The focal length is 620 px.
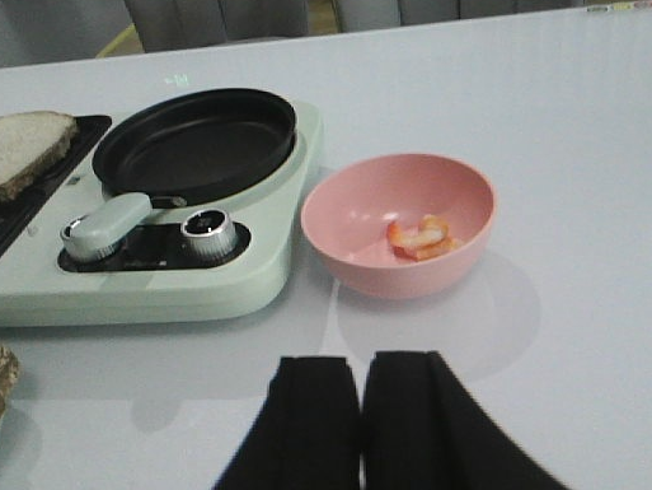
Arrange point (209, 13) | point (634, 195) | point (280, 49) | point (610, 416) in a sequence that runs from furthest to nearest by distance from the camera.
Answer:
1. point (209, 13)
2. point (280, 49)
3. point (634, 195)
4. point (610, 416)

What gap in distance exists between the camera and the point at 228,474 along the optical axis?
8.1cm

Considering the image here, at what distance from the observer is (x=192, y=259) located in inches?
16.16

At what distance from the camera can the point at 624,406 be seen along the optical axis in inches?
13.46

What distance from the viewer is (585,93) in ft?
2.018

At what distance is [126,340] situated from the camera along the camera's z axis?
448 millimetres

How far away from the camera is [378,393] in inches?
3.97

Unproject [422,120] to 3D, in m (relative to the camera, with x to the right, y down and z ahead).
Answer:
(0.098, -0.126, 0.627)

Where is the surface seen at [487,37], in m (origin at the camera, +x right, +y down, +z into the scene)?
(0.199, -0.255, 0.763)

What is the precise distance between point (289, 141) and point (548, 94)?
302 millimetres

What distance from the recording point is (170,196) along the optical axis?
0.454m

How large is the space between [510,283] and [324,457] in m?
0.367

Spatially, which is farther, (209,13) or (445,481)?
(209,13)

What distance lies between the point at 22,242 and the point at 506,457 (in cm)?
45.1

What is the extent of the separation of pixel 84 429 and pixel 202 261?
0.123 m

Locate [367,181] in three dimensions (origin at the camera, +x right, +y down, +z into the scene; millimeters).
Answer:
(32, -48, 469)

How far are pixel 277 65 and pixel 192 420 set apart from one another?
0.530 m

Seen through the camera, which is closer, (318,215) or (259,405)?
(259,405)

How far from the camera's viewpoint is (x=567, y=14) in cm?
77.1

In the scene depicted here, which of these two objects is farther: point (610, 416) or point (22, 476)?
point (22, 476)

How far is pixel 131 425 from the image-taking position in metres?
0.389

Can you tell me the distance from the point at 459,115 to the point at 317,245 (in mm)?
293

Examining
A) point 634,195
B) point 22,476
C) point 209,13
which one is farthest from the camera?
point 209,13
